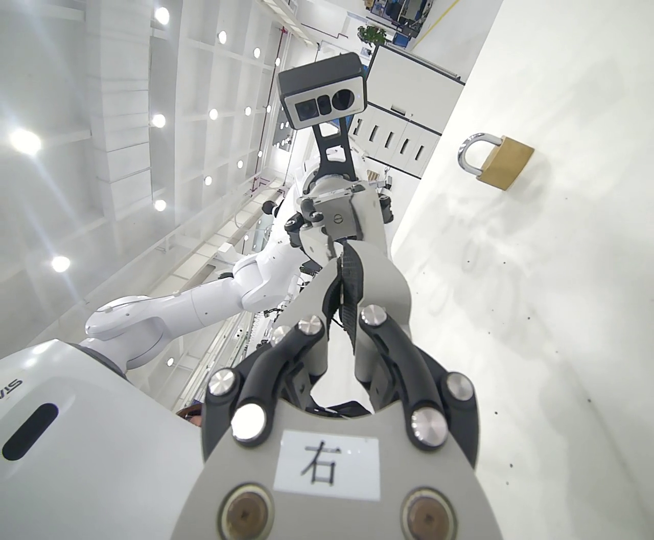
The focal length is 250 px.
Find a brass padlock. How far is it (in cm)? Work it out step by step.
Location: (509, 156)
Opposite edges: (462, 144), (521, 170)
Apparent size = √((521 - 462)² + (170 - 144)²) = 64 px
Actual size ≈ 6.3 cm
Depth = focal length · actual size / apparent size = 250 · 6.3 / 64 = 24.6 cm
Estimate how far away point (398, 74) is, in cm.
174.4
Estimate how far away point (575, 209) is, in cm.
16.7
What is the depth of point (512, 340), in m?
0.187
